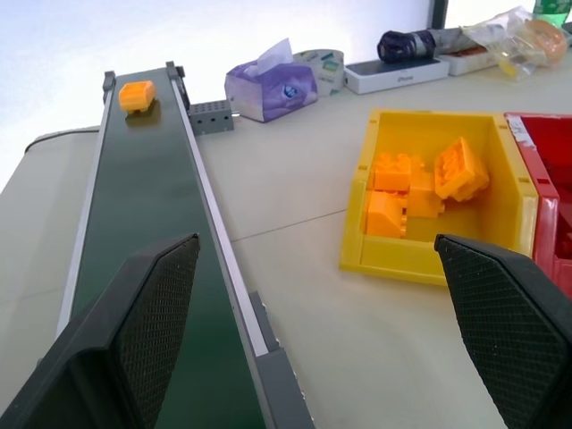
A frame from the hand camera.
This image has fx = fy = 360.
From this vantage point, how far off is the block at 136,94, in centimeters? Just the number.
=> 42.6
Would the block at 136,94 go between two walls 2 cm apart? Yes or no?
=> No
